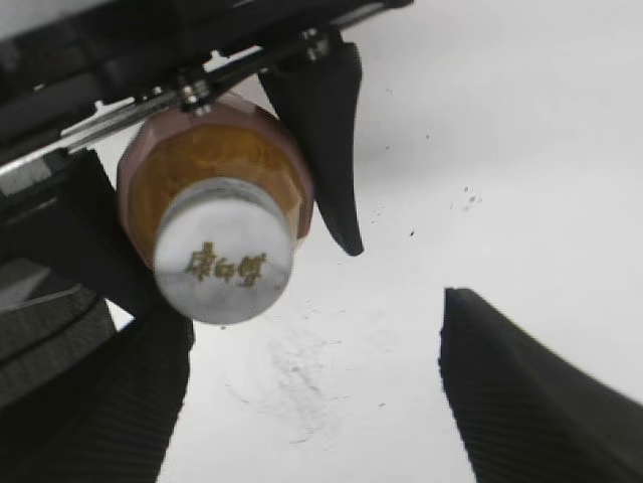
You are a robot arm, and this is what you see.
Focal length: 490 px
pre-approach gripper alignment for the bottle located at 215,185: Left 23 mm, then up 36 mm
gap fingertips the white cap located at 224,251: 33 mm
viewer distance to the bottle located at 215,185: 108 mm
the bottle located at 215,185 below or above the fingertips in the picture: Above
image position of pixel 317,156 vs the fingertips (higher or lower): Higher
